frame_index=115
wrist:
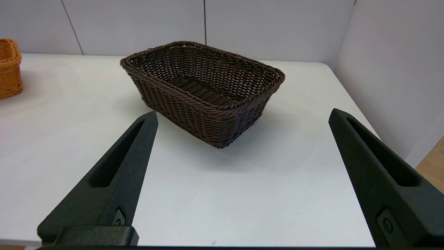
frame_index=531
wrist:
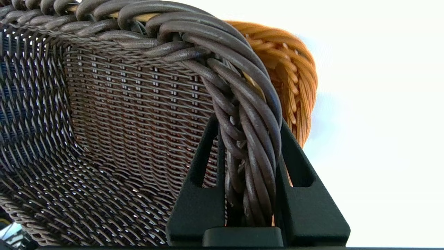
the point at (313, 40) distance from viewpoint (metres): 0.24
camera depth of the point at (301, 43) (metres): 0.13
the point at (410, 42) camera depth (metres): 0.20
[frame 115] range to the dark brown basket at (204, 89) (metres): 0.53
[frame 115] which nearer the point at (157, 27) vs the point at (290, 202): point at (290, 202)
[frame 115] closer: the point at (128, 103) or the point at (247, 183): point at (247, 183)
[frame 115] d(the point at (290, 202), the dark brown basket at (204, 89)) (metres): 0.32
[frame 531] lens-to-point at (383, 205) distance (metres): 0.27
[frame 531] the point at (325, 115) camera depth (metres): 0.26
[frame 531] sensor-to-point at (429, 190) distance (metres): 0.24
